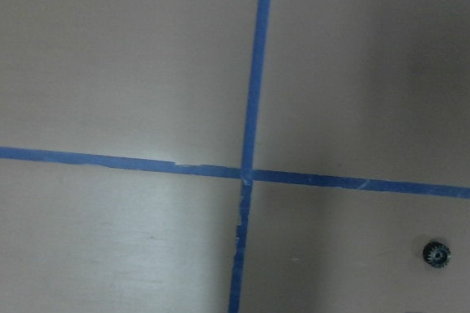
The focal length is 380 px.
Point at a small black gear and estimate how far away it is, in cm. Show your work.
Position in the image: (437, 254)
Endpoints: (427, 244), (445, 263)
Apparent size = √((445 − 427)² + (263 − 244)²) = 26 px
Actual size ≈ 2.4 cm
Distance from the camera = focal length × actual size / apparent size = 380 × 2.4 / 26 = 35.1 cm
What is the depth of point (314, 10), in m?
0.31
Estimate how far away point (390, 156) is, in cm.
32.6
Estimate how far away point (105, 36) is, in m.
0.31
